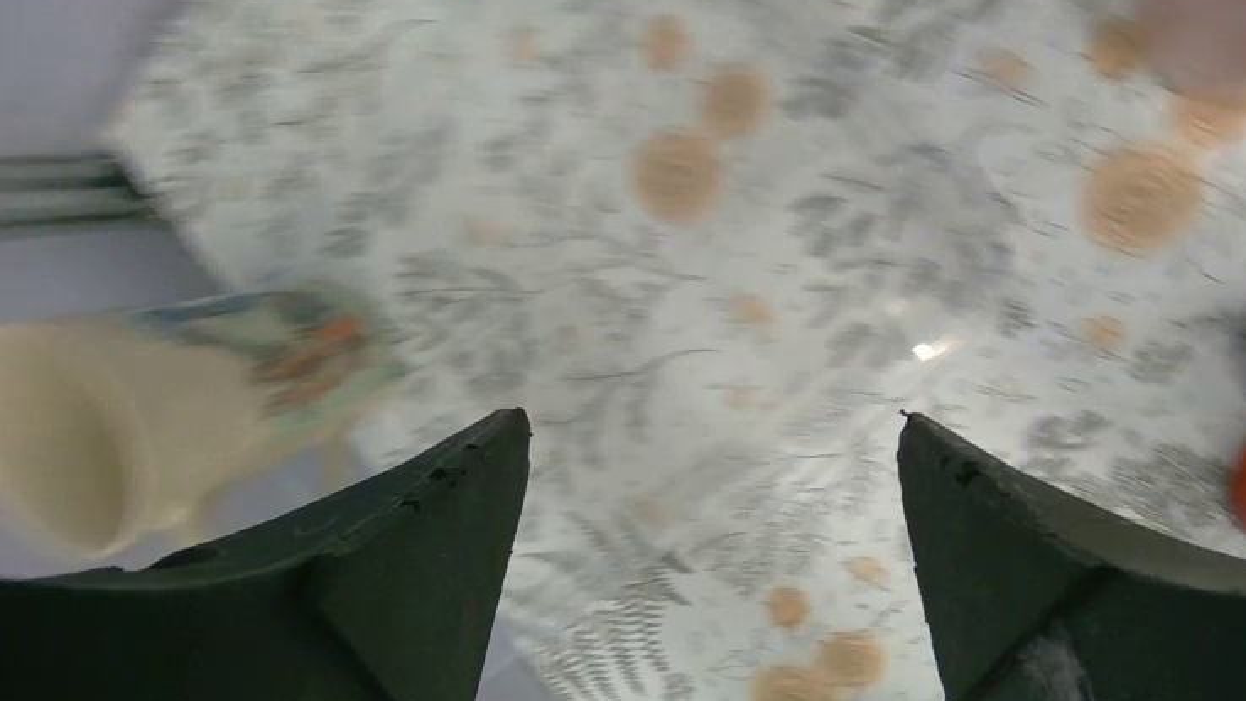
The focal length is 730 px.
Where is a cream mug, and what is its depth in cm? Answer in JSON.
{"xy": [166, 397], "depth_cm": 26.8}
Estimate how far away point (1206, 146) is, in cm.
25.8
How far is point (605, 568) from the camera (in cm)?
37.8
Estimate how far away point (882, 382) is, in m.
0.312
